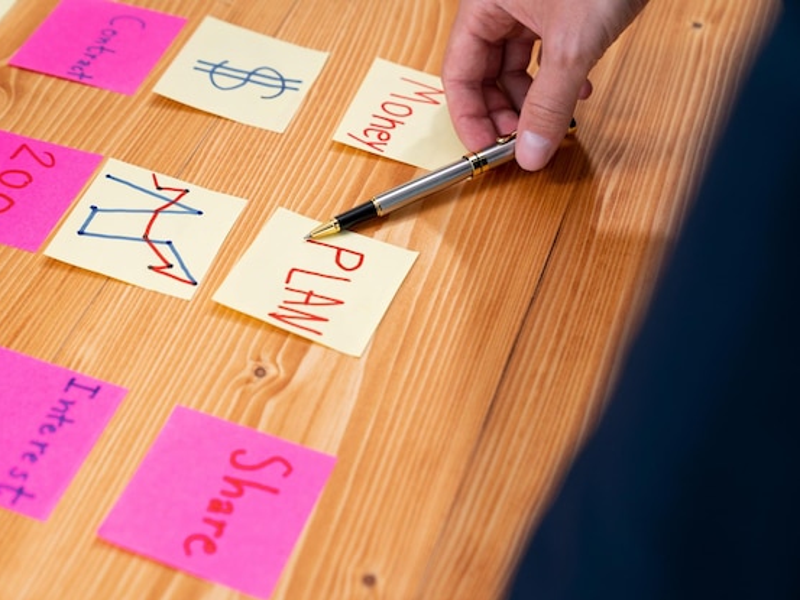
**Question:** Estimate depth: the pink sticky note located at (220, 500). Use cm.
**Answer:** 66.6

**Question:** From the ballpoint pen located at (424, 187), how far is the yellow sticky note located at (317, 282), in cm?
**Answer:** 7.8

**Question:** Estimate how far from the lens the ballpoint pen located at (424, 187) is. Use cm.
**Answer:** 76.8

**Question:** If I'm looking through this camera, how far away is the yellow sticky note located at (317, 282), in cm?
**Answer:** 73.6

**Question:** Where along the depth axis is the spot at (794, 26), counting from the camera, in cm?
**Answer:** 86.0

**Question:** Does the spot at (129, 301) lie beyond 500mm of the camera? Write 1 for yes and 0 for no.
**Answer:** 1

